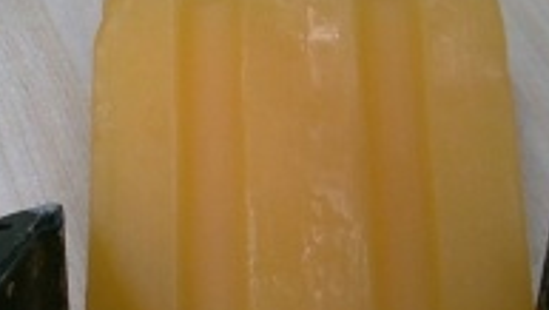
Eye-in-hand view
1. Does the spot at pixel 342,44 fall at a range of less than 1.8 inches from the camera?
No
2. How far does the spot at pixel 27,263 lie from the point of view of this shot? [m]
0.078 meters from the camera.
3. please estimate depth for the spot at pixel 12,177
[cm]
Around 13.0 centimeters.
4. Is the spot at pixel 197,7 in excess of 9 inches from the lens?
No
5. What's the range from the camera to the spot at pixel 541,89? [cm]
Somewhere near 13.8 centimeters.
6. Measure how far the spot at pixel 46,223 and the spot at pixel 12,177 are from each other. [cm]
Just about 5.0 centimeters.
